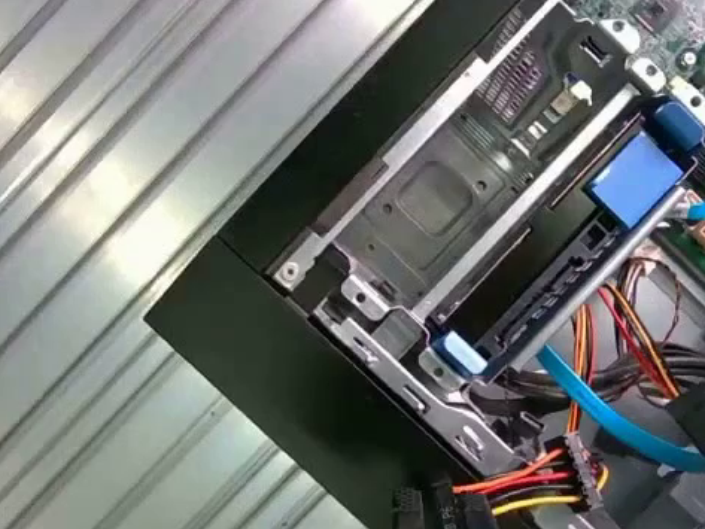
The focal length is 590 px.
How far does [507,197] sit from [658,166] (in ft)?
0.507

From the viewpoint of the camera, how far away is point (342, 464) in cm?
18.3

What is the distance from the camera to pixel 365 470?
7.17 inches

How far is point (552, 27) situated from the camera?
0.679 ft

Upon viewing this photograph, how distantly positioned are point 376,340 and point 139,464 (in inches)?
9.25

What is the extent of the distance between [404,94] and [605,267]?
0.092 meters

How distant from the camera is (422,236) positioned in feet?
1.143

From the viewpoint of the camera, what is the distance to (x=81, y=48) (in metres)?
0.369

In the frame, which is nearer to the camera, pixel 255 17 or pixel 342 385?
pixel 342 385

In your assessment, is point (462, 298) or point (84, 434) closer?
point (462, 298)

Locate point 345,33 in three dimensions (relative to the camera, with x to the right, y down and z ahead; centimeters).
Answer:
(-0.4, -13.8, 35.8)

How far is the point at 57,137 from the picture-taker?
371 millimetres

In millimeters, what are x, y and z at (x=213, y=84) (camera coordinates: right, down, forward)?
(-82, -108, 364)

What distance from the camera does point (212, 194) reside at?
0.363 meters

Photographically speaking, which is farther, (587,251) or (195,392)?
(195,392)

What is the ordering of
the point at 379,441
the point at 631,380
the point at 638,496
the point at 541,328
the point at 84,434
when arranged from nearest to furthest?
the point at 379,441, the point at 541,328, the point at 631,380, the point at 638,496, the point at 84,434

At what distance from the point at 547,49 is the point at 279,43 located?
0.615 feet

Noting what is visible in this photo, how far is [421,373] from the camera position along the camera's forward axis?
19.6cm

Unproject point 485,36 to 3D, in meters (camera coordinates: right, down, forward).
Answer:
(0.041, -0.070, 0.181)

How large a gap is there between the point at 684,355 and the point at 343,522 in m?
0.219

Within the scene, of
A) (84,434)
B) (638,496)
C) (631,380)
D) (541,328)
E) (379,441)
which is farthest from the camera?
(84,434)

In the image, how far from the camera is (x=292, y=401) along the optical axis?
184 mm

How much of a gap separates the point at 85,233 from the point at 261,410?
9.29 inches
